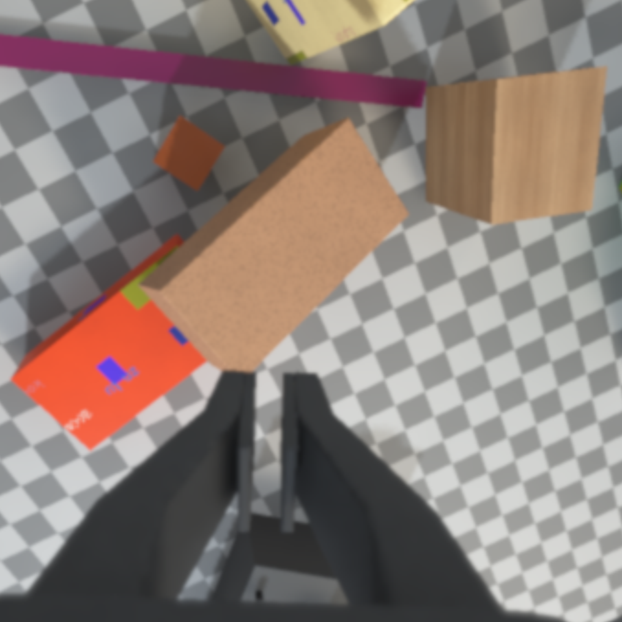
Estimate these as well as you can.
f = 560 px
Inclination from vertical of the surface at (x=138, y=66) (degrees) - 90°
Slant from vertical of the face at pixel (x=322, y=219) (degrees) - 70°
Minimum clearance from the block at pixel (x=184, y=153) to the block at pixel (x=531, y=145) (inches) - 3.8 inches
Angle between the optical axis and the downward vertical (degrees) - 23°
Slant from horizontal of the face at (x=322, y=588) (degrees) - 1°
